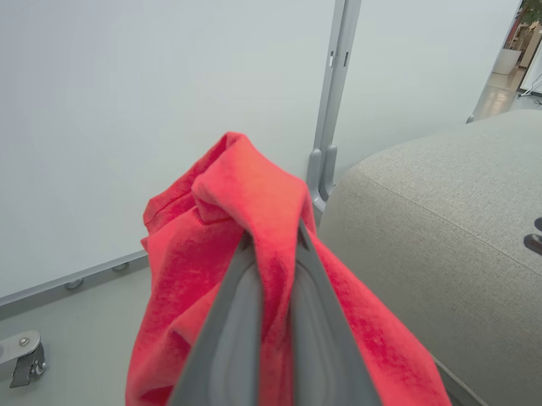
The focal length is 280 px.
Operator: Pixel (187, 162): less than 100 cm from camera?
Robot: yep
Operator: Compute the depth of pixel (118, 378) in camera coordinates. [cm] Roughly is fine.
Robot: 48 cm
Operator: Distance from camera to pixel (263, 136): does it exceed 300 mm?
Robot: yep
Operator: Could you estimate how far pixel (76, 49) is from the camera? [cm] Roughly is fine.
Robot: 38 cm
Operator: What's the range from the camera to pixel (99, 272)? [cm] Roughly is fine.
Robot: 60 cm
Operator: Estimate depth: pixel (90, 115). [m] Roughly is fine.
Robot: 0.44 m
